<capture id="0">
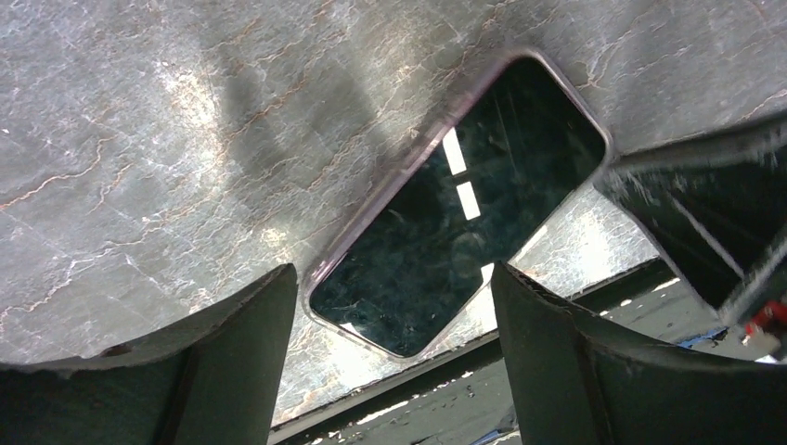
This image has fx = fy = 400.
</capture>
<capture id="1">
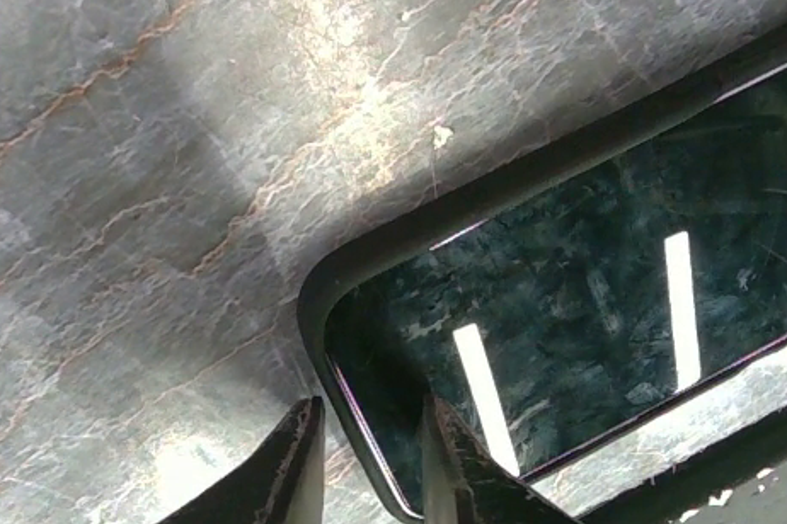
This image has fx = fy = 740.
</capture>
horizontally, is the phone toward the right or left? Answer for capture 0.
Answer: Right.
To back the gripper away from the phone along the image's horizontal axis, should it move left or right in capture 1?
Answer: Left.
